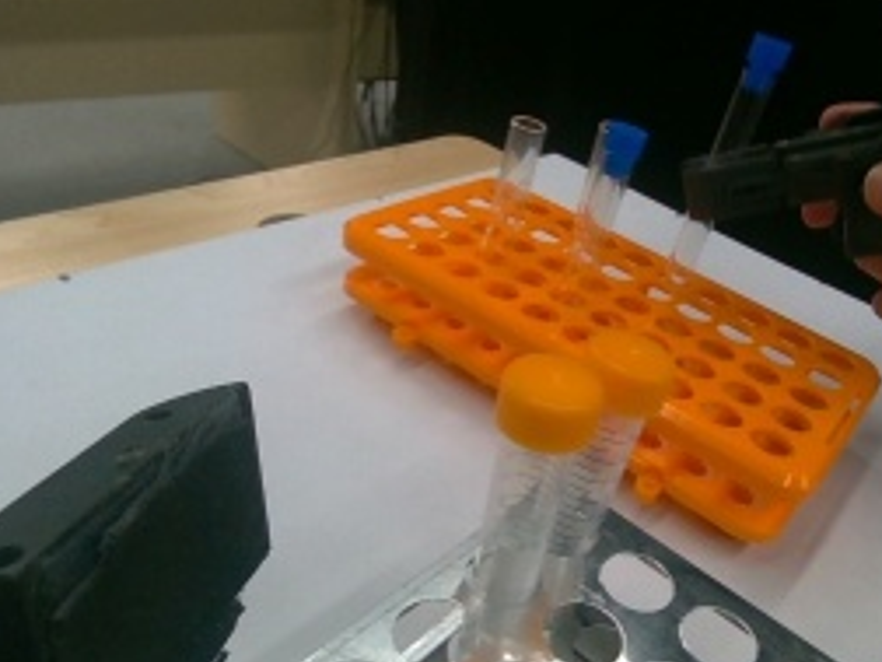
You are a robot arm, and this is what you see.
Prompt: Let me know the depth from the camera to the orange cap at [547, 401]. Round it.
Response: 15 cm

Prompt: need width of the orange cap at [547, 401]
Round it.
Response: 2 cm

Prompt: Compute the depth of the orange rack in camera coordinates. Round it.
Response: 34 cm

